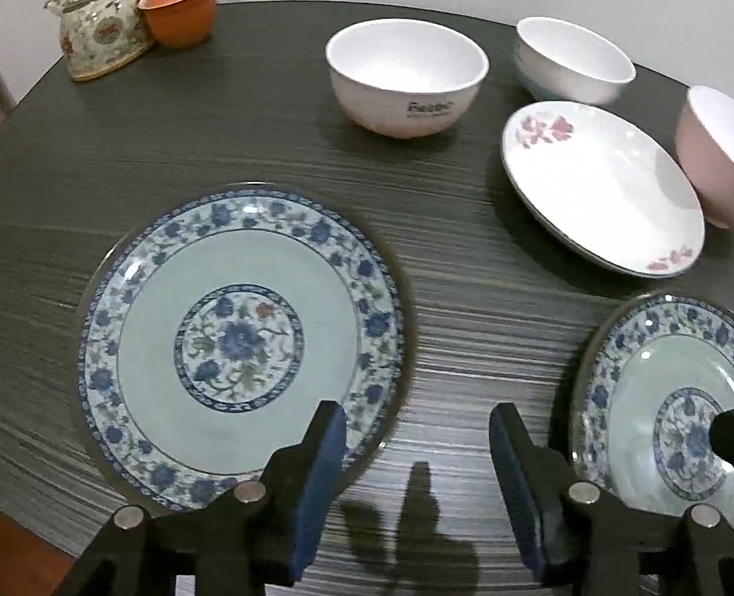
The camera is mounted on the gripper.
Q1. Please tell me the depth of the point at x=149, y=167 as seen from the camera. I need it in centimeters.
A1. 30.4cm or so.

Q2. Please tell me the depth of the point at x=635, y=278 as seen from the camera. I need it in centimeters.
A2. 25.9cm or so.

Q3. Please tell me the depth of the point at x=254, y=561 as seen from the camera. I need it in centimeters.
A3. 6.8cm or so.

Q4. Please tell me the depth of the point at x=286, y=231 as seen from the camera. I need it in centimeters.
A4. 25.5cm or so.

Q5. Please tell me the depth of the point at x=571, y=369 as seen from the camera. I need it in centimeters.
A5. 22.9cm or so.

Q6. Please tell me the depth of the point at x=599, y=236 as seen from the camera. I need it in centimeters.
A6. 27.0cm or so.

